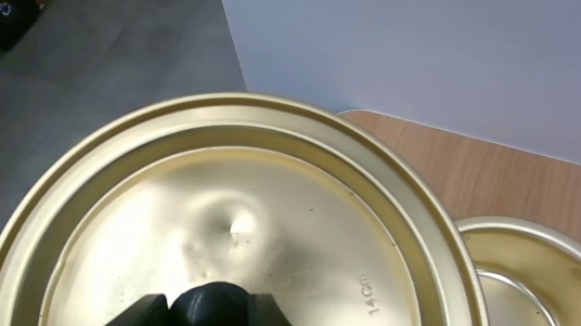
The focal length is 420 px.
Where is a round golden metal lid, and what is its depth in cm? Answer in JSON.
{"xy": [261, 194], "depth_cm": 15.1}
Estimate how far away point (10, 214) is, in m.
1.377
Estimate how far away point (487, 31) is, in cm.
32.8
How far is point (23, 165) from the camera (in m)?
1.469
